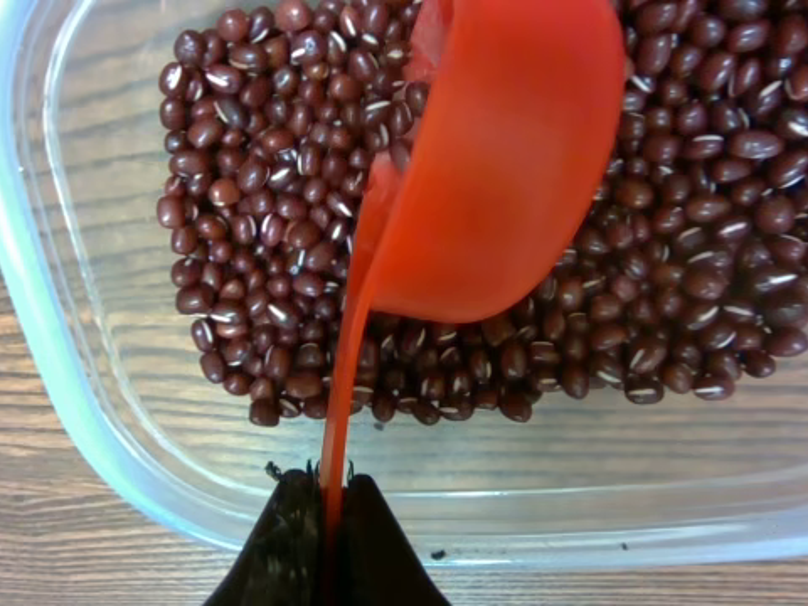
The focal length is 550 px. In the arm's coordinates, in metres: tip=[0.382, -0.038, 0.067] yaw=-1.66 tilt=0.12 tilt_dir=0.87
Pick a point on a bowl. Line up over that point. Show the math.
Bowl: at (685, 480)
Where the gripper would land: (356, 406)
Error right in the image ≈ 0.100 m
Error up in the image ≈ -0.045 m
Image right, in the arm's axes = (cos(yaw), sin(yaw)) = (cos(-1.66), sin(-1.66)) = (-0.089, -0.996)
Image up, in the arm's axes = (-sin(yaw), cos(yaw)) = (0.996, -0.089)
Move = error right * image right + error up * image up = 0.100 * (-0.089, -0.996) + (-0.045) * (0.996, -0.089) = (-0.054, -0.096) m
New position = tip + move = (0.382, -0.038) + (-0.054, -0.096) = (0.328, -0.134) m
Length of the move = sqrt((-0.054)^2 + (-0.096)^2) = 0.110 m
Lined up already (within 0.02 m)? 0.110 >= 0.02, so no
